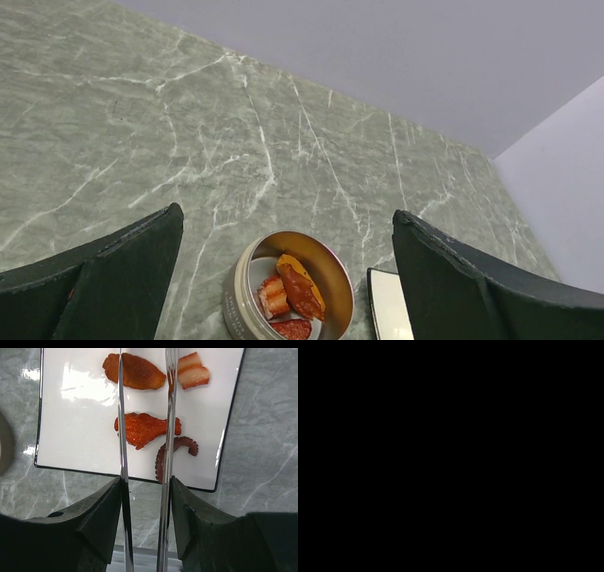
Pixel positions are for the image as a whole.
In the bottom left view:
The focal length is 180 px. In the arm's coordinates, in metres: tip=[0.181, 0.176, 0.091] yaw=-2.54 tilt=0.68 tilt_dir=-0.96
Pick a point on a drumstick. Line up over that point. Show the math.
Drumstick: at (142, 429)
Where the gripper would land: (149, 462)
Offset right in the picture ≈ -0.007 m
Offset up in the picture ≈ 0.040 m
Picture right, in the arm's axes = (cos(yaw), sin(yaw)) = (cos(-2.54), sin(-2.54)) = (-0.824, -0.566)
Picture up, in the arm's axes = (-sin(yaw), cos(yaw)) = (0.566, -0.824)
Move = offset right * picture right + offset up * picture up = -0.007 * (-0.824, -0.566) + 0.040 * (0.566, -0.824) = (0.028, -0.029) m
Target = tip + move = (0.181, 0.176) + (0.028, -0.029) = (0.209, 0.147) m
Distance to move = sqrt(0.028^2 + (-0.029)^2) = 0.040 m
Lined up before the move (within 0.02 m)? 0.040 >= 0.02, so no
